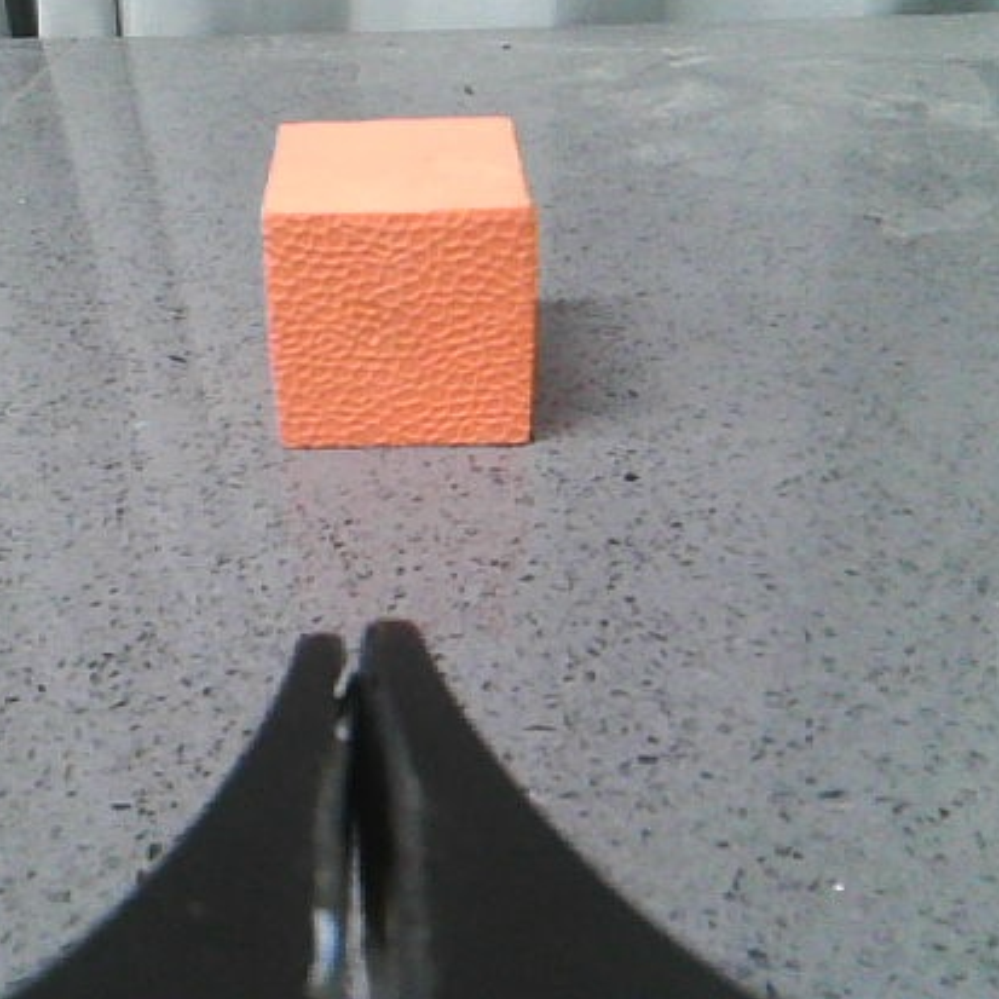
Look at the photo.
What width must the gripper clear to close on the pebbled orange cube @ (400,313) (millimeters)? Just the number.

59

